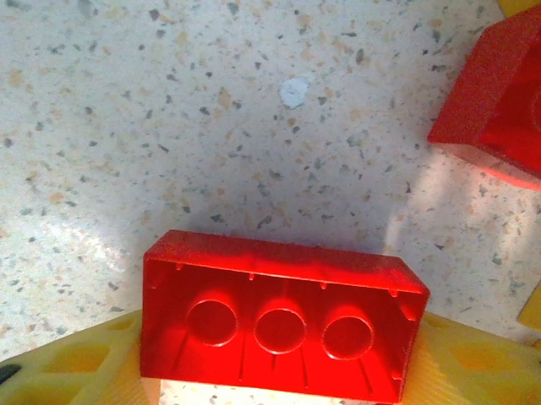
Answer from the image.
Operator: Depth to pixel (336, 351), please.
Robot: 78 mm.
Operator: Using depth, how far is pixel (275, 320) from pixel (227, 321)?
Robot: 11 mm.
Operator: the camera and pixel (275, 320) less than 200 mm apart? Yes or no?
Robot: Yes.
